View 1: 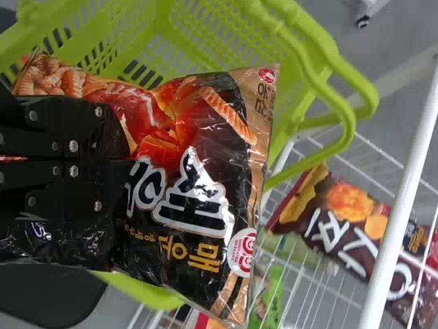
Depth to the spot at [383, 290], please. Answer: approximately 0.188 m
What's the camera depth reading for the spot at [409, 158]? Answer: approximately 0.224 m
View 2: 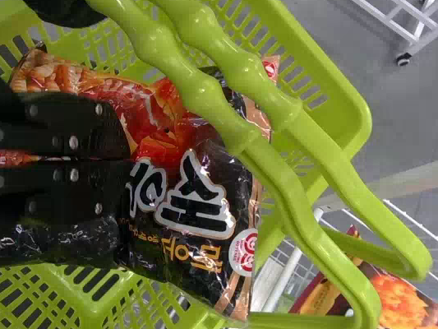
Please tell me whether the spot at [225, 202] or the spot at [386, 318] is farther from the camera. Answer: the spot at [386, 318]
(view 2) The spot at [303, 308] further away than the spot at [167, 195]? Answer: yes
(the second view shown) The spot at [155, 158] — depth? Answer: approximately 0.153 m
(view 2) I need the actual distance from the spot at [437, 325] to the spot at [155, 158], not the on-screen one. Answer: approximately 0.349 m
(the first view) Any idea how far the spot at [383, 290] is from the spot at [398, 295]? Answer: approximately 0.265 m
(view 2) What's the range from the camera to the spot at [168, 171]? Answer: approximately 0.150 m
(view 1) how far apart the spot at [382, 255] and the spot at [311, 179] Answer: approximately 0.246 m
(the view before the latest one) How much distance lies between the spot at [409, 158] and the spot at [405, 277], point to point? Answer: approximately 0.254 m
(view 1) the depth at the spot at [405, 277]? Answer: approximately 0.402 m
